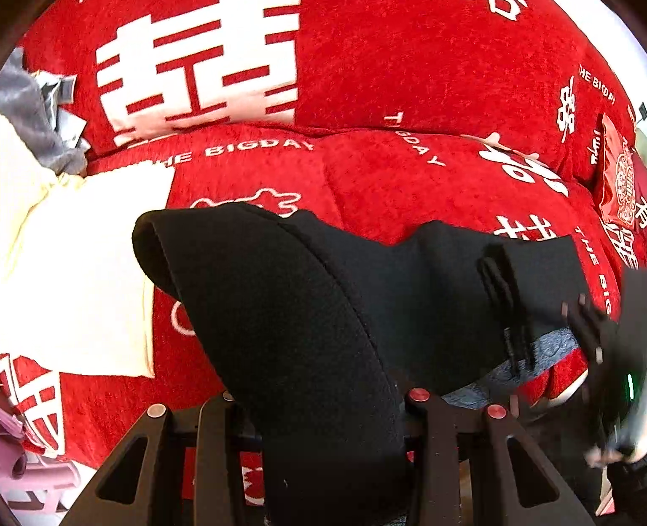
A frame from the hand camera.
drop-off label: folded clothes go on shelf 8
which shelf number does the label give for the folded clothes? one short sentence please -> the label says shelf 8.
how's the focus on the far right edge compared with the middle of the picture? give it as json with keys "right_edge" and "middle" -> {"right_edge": "blurry", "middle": "mostly sharp"}
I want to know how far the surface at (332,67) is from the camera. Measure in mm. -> 344 mm.
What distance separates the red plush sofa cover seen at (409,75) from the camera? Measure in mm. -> 347 mm.
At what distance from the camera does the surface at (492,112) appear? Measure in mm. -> 396 mm.
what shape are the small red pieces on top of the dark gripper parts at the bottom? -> they're round, like little discs.
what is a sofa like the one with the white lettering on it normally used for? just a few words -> sitting or lounging on
